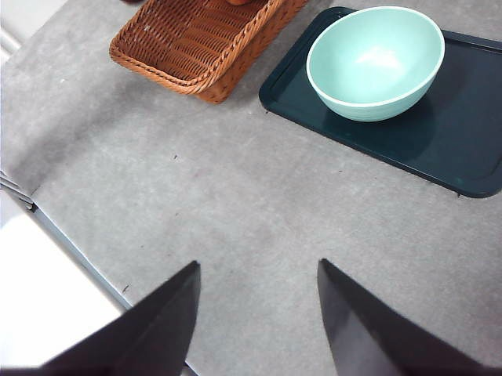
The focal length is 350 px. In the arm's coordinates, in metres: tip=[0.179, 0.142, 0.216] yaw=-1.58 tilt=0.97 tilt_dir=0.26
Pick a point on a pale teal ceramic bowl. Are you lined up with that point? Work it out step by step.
Pale teal ceramic bowl: pixel (373, 63)
Spot straight below the gripper: (343, 346)
Gap right in the picture ~ 0.066 m
Gap up in the picture ~ 0.273 m
Picture right, in the arm's axes = (cos(yaw), sin(yaw)) = (cos(-1.58), sin(-1.58)) = (-0.009, -1.000)
Picture up, in the arm's axes = (-sin(yaw), cos(yaw)) = (1.000, -0.009)
Move = gap right * picture right + gap up * picture up = 0.066 * (-0.009, -1.000) + 0.273 * (1.000, -0.009) = (0.272, -0.068) m
Target = tip + move = (0.179, 0.142) + (0.272, -0.068) = (0.451, 0.074) m
Length of the move = sqrt(0.272**2 + (-0.068)**2) = 0.280 m
Lined up (within 0.02 m)? 0.280 >= 0.02, so no
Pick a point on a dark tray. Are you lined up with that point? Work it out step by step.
Dark tray: pixel (445, 140)
Spot straight below the gripper: (343, 346)
Gap right in the picture ~ 0.112 m
Gap up in the picture ~ 0.169 m
Picture right, in the arm's axes = (cos(yaw), sin(yaw)) = (cos(-1.58), sin(-1.58)) = (-0.009, -1.000)
Picture up, in the arm's axes = (-sin(yaw), cos(yaw)) = (1.000, -0.009)
Move = gap right * picture right + gap up * picture up = 0.112 * (-0.009, -1.000) + 0.169 * (1.000, -0.009) = (0.168, -0.114) m
Target = tip + move = (0.179, 0.142) + (0.168, -0.114) = (0.347, 0.028) m
Length of the move = sqrt(0.168**2 + (-0.114)**2) = 0.203 m
Lined up (within 0.02 m)? 0.203 >= 0.02, so no
